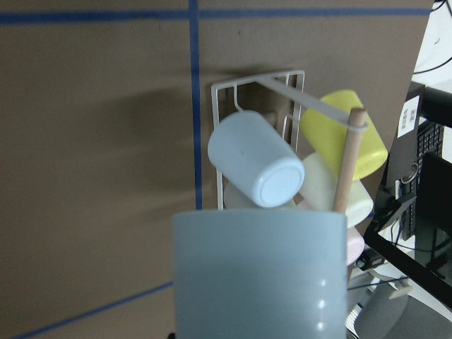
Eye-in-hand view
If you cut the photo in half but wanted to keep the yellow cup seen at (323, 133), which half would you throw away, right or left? left
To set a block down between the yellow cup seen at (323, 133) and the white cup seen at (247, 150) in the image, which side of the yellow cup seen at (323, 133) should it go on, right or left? left
